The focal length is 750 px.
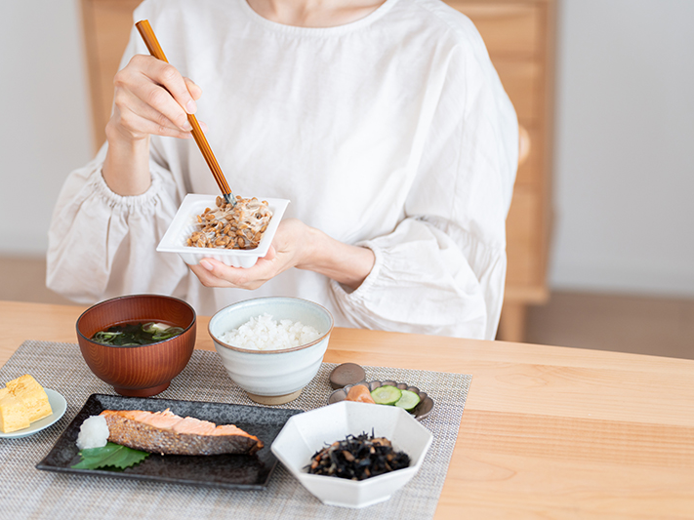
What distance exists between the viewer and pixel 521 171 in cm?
264

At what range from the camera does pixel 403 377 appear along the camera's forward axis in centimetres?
113

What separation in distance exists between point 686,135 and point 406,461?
257cm

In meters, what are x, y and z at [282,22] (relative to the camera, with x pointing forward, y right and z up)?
(1.51, -0.13, 0.48)

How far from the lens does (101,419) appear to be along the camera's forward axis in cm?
94

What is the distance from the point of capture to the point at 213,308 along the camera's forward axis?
5.33 feet

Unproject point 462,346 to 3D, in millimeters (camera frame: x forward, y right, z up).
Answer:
(1219, 186, -140)

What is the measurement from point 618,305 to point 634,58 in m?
1.01

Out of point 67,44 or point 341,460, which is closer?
point 341,460

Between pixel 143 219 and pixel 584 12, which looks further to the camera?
pixel 584 12

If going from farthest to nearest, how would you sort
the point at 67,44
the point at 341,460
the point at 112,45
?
the point at 67,44
the point at 112,45
the point at 341,460

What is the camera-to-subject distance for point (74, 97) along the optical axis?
340cm

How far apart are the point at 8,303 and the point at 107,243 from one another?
21cm

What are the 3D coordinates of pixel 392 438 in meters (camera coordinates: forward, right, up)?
(0.91, 0.06, -0.22)

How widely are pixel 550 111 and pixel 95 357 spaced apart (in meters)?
2.03

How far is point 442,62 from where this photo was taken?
143 cm

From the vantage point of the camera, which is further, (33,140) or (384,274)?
(33,140)

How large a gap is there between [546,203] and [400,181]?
4.70ft

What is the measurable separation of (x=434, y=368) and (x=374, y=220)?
1.42 ft

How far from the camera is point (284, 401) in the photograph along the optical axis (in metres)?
1.06

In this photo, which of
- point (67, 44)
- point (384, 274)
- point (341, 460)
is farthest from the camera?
point (67, 44)

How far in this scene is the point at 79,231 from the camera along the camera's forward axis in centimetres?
142

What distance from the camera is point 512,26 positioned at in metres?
2.41
